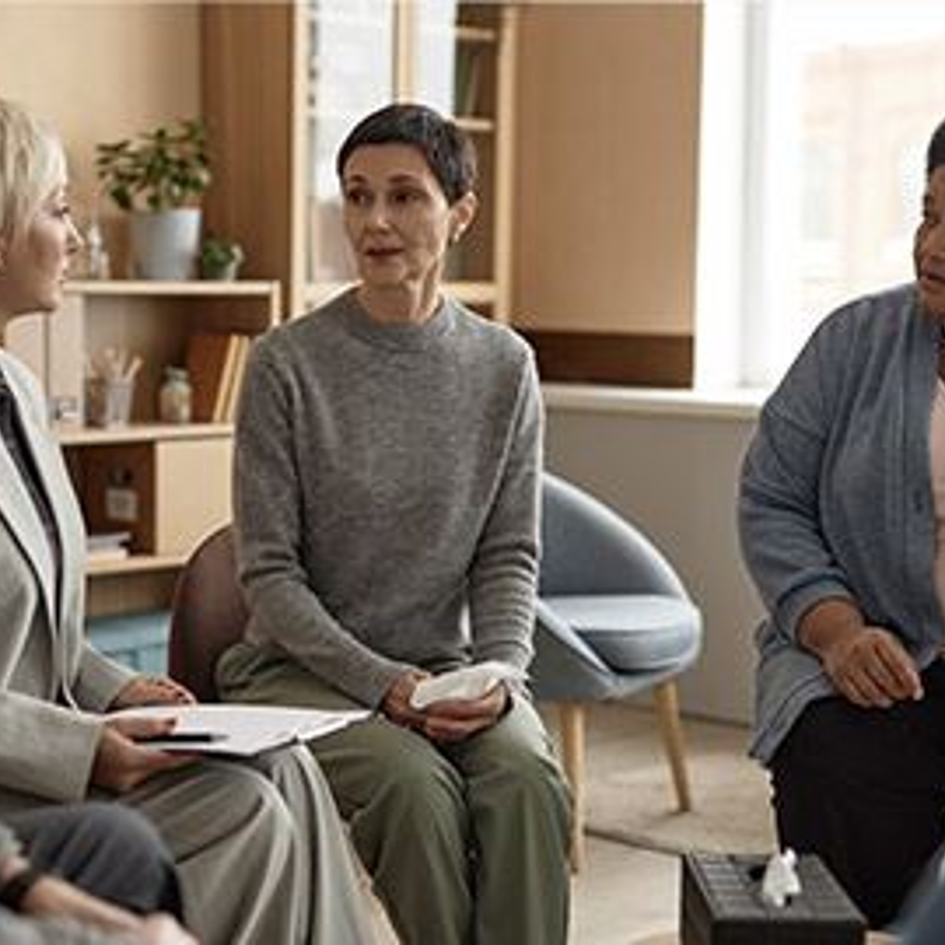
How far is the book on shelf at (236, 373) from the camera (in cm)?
464.8
